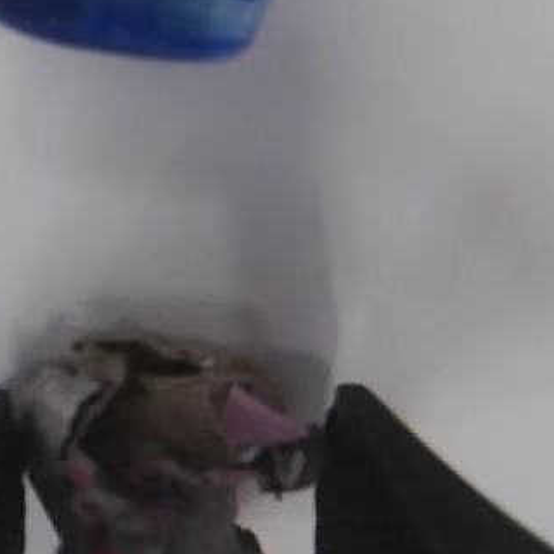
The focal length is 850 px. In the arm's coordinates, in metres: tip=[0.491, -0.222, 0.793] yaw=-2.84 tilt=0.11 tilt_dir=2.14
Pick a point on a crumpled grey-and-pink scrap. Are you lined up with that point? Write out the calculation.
Crumpled grey-and-pink scrap: at (170, 520)
Spot straight below the gripper: (166, 411)
Gap right in the picture ~ -0.001 m
Gap up in the picture ~ 0.003 m
Picture right, in the arm's axes = (cos(yaw), sin(yaw)) = (cos(-2.84), sin(-2.84)) = (-0.955, -0.297)
Picture up, in the arm's axes = (-sin(yaw), cos(yaw)) = (0.297, -0.955)
Move = gap right * picture right + gap up * picture up = -0.001 * (-0.955, -0.297) + 0.003 * (0.297, -0.955) = (0.002, -0.003) m
New position = tip + move = (0.491, -0.222) + (0.002, -0.003) = (0.493, -0.225) m
Length of the move = sqrt(0.002**2 + (-0.003)**2) = 0.004 m
Lined up (within 0.02 m)? 0.004 < 0.02, so yes
